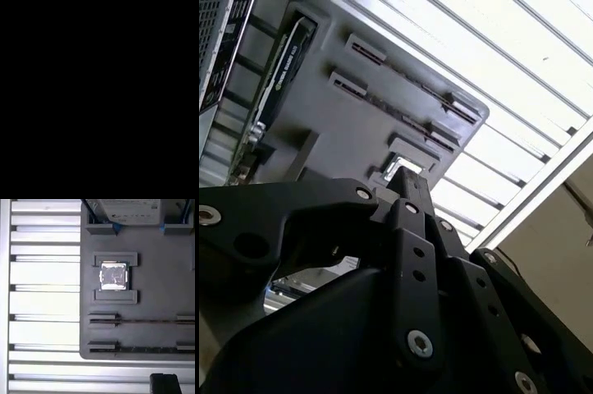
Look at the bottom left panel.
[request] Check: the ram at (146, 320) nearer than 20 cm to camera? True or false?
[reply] false
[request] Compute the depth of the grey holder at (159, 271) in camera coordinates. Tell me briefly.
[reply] I'd say 34.9 cm.
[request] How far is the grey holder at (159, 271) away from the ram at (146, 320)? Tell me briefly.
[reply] Roughly 6.4 cm in a straight line.
